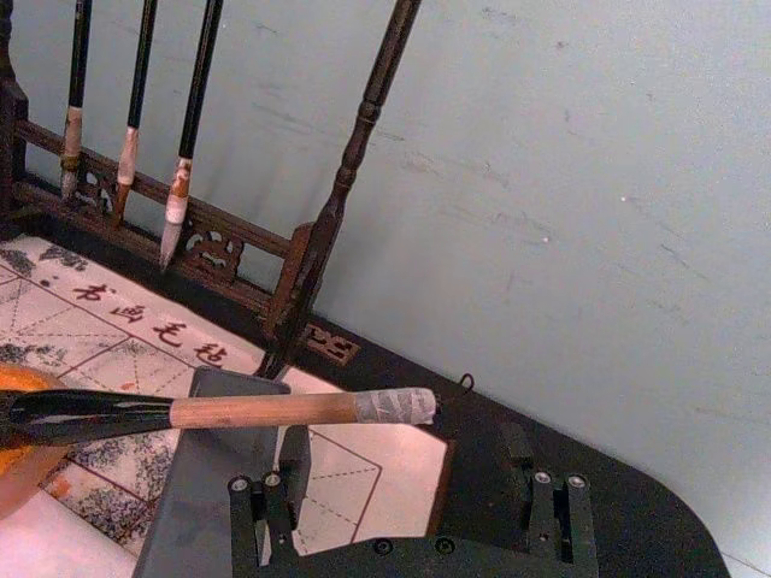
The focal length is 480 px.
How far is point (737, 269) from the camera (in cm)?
35.2
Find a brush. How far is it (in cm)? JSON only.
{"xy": [181, 186], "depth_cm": 30.2}
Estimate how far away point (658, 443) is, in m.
0.416
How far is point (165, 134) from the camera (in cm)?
44.1
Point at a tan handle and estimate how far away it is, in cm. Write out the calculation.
Position in the image: (411, 403)
Edges: (170, 410), (435, 405)
Apparent size = sqrt((435 - 170)^2 + (410 - 405)^2) = 265 px
Real size: about 11.5 cm
Distance from the camera = focal length * real size / apparent size = 480 * 11.5 / 265 = 20.8 cm
